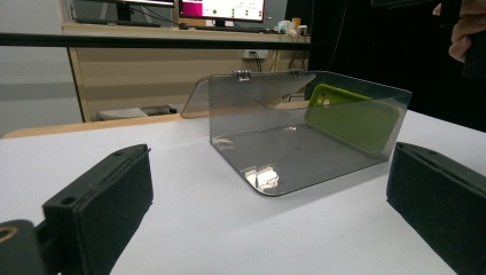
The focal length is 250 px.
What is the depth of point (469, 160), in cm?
36.5
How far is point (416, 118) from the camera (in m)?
0.537
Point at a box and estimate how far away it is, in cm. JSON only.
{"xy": [292, 143], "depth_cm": 24.0}
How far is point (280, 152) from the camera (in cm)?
23.8
